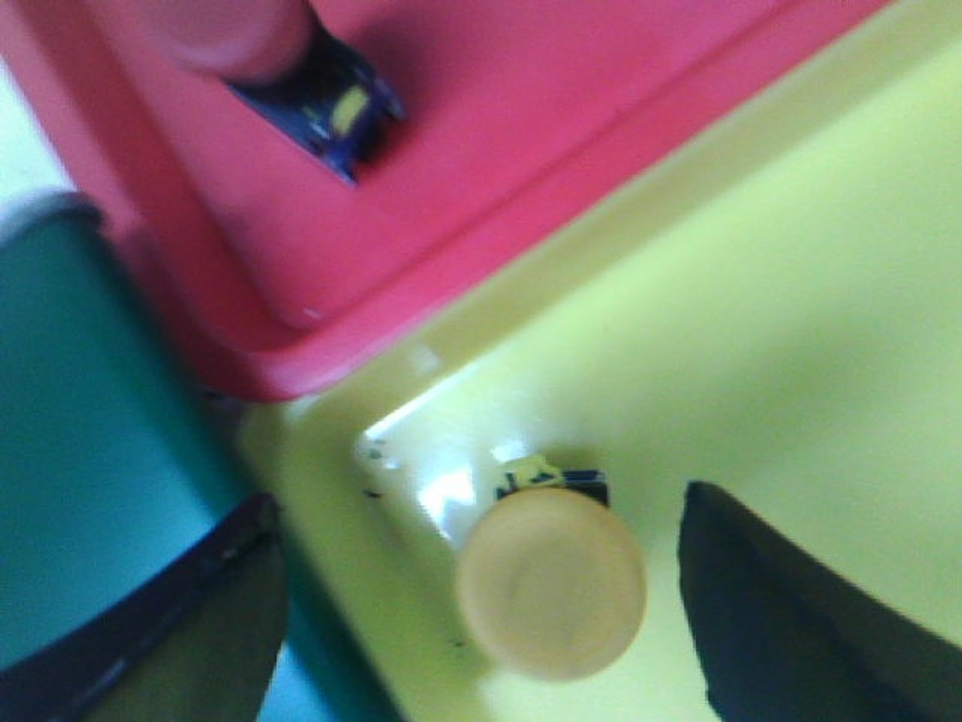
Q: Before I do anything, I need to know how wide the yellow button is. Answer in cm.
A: 3.9 cm.
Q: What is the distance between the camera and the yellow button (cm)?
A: 14.9 cm.
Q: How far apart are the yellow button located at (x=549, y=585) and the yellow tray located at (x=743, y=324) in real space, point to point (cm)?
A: 10.9 cm.
